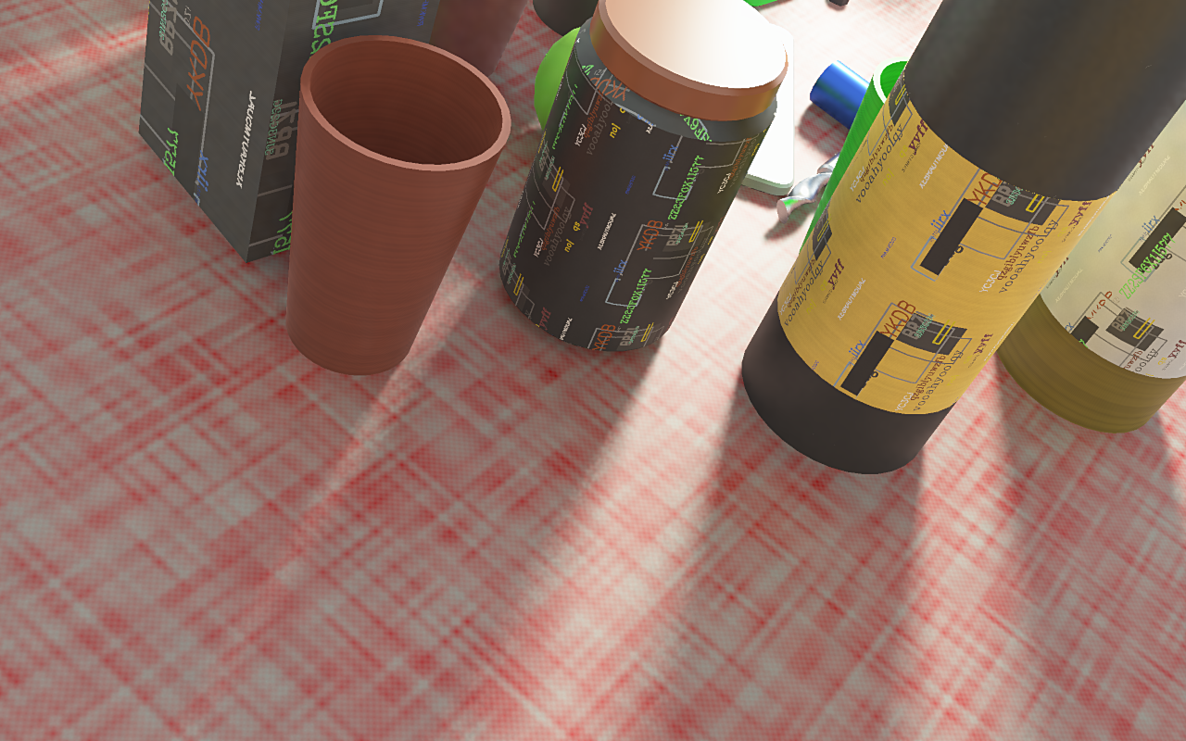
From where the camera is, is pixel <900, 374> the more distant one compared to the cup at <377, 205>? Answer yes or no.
Yes.
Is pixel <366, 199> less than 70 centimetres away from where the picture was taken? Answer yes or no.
Yes.
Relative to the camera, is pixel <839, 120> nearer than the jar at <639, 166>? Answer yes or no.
No.
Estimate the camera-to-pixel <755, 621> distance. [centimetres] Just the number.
49.6
